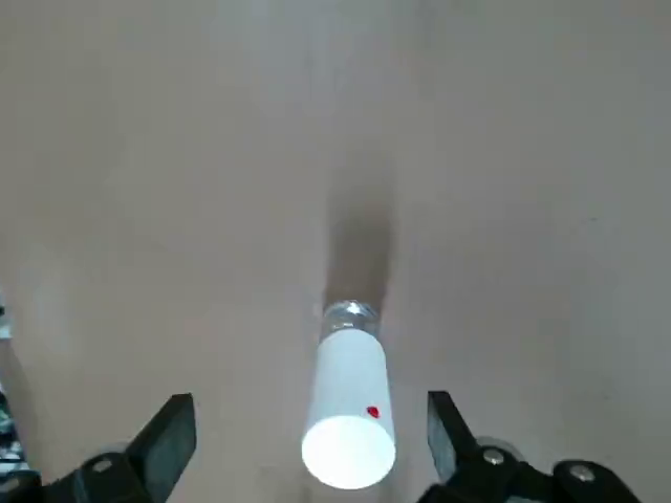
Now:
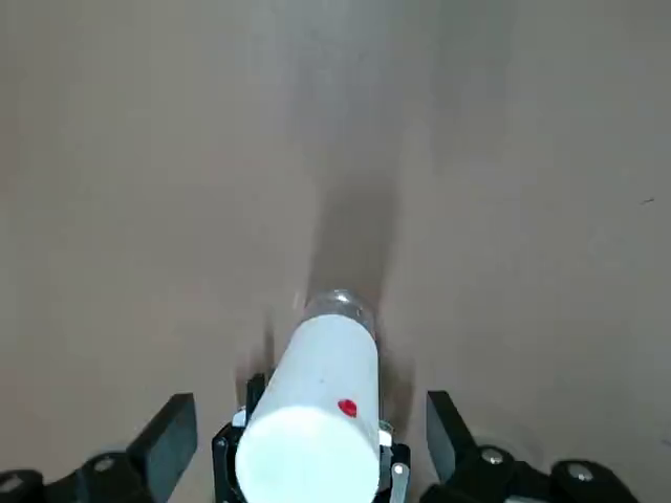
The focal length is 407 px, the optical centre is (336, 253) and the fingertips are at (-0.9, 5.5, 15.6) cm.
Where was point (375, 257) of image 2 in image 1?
[378, 270]
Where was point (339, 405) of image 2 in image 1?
[367, 410]
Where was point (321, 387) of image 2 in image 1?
[352, 397]
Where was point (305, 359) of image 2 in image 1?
[338, 374]
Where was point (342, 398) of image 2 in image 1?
[368, 405]
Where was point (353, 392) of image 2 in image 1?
[375, 398]
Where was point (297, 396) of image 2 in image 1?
[335, 407]
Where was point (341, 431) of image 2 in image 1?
[371, 431]
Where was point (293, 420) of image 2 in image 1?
[336, 427]
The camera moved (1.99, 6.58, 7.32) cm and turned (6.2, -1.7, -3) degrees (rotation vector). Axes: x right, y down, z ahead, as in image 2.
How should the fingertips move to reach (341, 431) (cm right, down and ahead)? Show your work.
Match in image 1: (371, 431)
Lens distortion: small
Without the rotation = (371, 431) rotated by (-6.2, 1.7, 3) degrees = (374, 489)
Disparity in y = 489 - 431 = 58 px
Pixels from centre = 489 - 253 = 236 px
Depth = (focal length * move down - pixels from centre * move ahead) / disparity = (407 * 6.58 - 236 * 7.32) / 58 = (2678.06 - 1727.52) / 58 = 950.54 / 58 = 16.4 cm
Right of the camera = (x - centre x) * depth / focal length = (341 - 336) * 16.4 / 407 = 0.2 cm
Down from the camera = (y - centre y) * depth / focal length = (431 - 253) * 16.4 / 407 = 7.2 cm
Offset = (right, down, depth) - fingertips = (0.2, 7.2, 16.4) - (-0.9, 5.5, 15.6) = (1.1, 1.7, 0.8) cm
Between the fingers? no
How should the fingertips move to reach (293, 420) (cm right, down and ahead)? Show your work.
Match in image 1: (336, 427)
Lens distortion: small
Without the rotation = (336, 427) rotated by (-6.2, 1.7, 3) degrees = (338, 482)
Disparity in y = 482 - 420 = 62 px
Pixels from centre = 482 - 253 = 229 px
Depth = (focal length * move down - pixels from centre * move ahead) / disparity = (407 * 6.58 - 229 * 7.32) / 62 = (2678.06 - 1676.28) / 62 = 1001.78 / 62 = 16.2 cm
Right of the camera = (x - centre x) * depth / focal length = (293 - 336) * 16.2 / 407 = -1.7 cm
Down from the camera = (y - centre y) * depth / focal length = (420 - 253) * 16.2 / 407 = 6.6 cm
Offset = (right, down, depth) - fingertips = (-1.7, 6.6, 16.2) - (-0.9, 5.5, 15.6) = (-0.8, 1.1, 0.6) cm
Between the fingers? maybe
